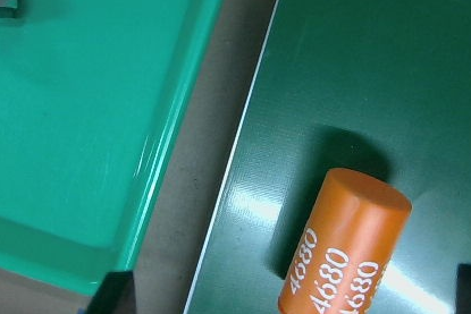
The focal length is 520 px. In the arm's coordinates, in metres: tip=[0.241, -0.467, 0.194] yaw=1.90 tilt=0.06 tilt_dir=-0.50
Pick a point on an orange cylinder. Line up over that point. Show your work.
Orange cylinder: pixel (358, 219)
Going straight down, the gripper lands at: (286, 165)
Error right in the image: about 0.033 m
Error up in the image: about -0.015 m
Image right, in the arm's axes = (cos(yaw), sin(yaw)) = (cos(1.90), sin(1.90)) = (-0.323, 0.946)
Image up, in the arm's axes = (-sin(yaw), cos(yaw)) = (-0.946, -0.323)
Move = error right * image right + error up * image up = 0.033 * (-0.323, 0.946) + (-0.015) * (-0.946, -0.323) = (0.004, 0.036) m
Target = tip + move = (0.241, -0.467) + (0.004, 0.036) = (0.245, -0.431) m
Distance to move = sqrt(0.004^2 + 0.036^2) = 0.036 m
Lined up already (within 0.02 m)? 0.036 >= 0.02, so no
